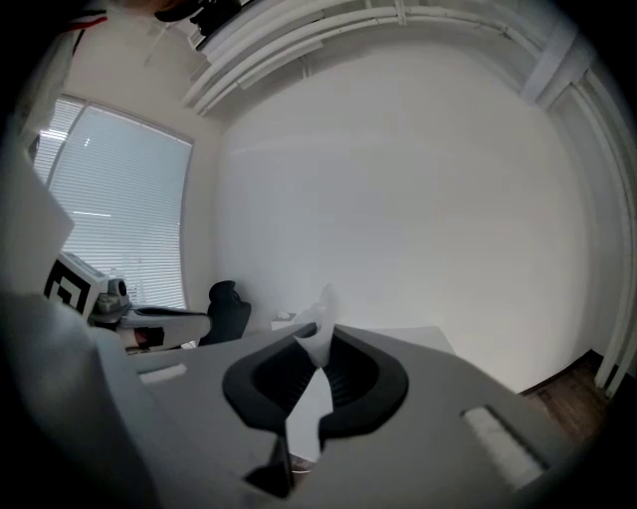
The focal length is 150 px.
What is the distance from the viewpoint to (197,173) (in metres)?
1.03

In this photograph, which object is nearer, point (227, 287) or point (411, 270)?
point (411, 270)

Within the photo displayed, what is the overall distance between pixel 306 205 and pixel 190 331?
74.5 cm

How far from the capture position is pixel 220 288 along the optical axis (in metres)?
0.92

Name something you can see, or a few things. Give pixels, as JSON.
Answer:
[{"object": "wipe", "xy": [322, 316]}]

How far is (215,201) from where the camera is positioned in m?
1.16

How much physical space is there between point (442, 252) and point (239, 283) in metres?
1.22

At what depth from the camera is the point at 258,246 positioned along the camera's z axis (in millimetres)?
924

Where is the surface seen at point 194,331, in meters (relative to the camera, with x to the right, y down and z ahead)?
(-0.149, 0.094, 0.134)

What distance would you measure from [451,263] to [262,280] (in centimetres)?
100.9

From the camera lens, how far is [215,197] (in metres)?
1.17

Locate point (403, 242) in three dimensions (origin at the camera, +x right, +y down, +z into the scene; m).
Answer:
(0.356, -0.042, 0.597)

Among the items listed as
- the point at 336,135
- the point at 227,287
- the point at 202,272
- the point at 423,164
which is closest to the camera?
the point at 423,164

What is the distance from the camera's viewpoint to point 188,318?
0.13m

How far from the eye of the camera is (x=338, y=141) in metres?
0.71

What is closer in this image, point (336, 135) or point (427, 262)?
point (427, 262)

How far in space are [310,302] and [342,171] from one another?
2.308 feet

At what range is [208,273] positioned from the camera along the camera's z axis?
3.527ft
